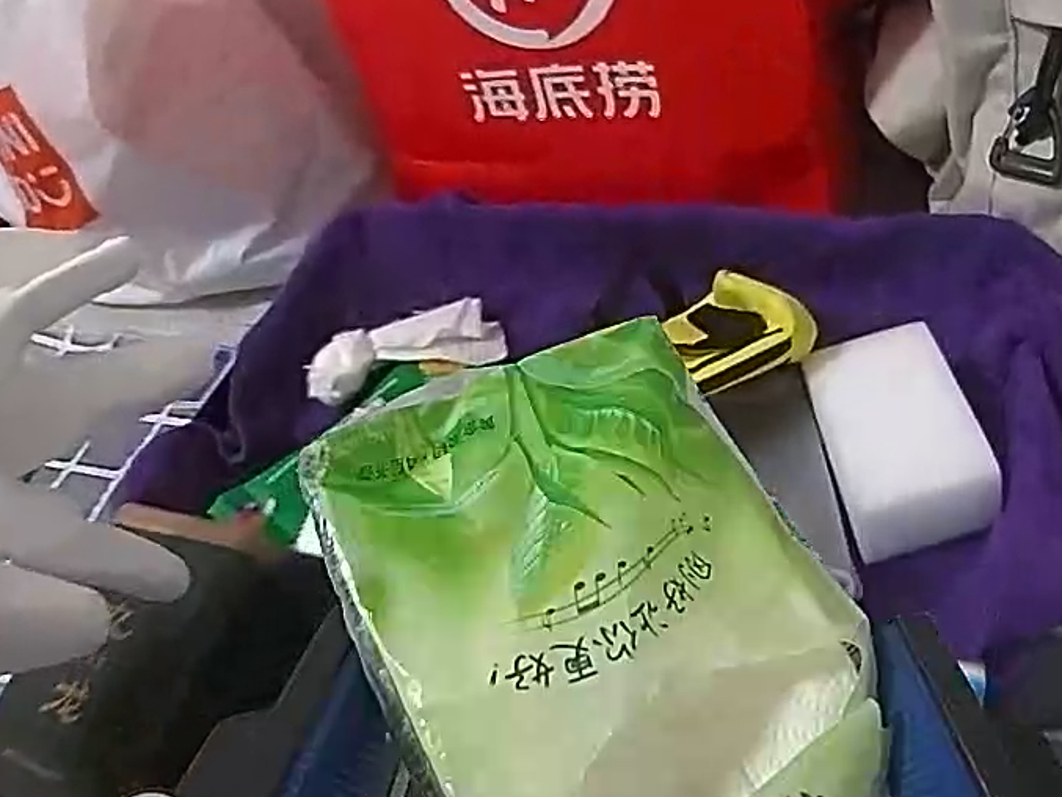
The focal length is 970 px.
**After rotating the picture half a turn, is the green plastic tissue pack on the right or left of the white foam block at (921, 479)?
(A) right
(B) left**
A

**If I'm facing the camera, should I look to my left or right of the white foam block at (921, 479) to find the green plastic tissue pack?
(A) right
(B) left**
A

**Would the white foam block at (921, 479) need a longer hook than the green plastic tissue pack to pull it in to the camera?
(A) yes
(B) no**
A

